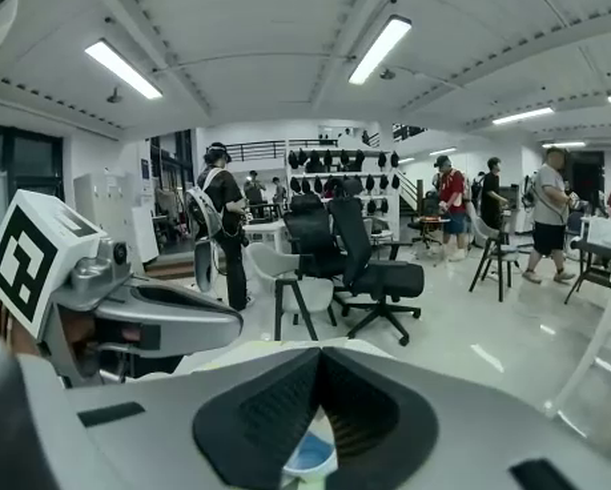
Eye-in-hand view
Question: Estimate the distance from the camera to the spot at pixel <289, 212>. Use m. A rough figure will do.
Answer: Looks like 2.2 m.

Question: How long would a straight line from the spot at pixel <482, 364> to the spot at pixel <506, 296> be? Use m. A rough figure will do.
Answer: Looks like 1.1 m.

Question: What's the z-distance of the spot at pixel <305, 211> from the camera? Use m. A rough figure will do.
Answer: About 2.2 m.

Question: How far away from the viewer does the spot at pixel <214, 169> sit? Use m. A rough figure will do.
Answer: I'd say 1.7 m.

Question: The spot at pixel <305, 211> is how far from the spot at pixel <329, 172>? Use m. A rough figure will do.
Answer: Best guess: 1.4 m.

Question: How far into the scene is the spot at pixel <485, 372>, counting from the camera? Use m. A rough figure will do.
Answer: Estimated at 0.8 m.

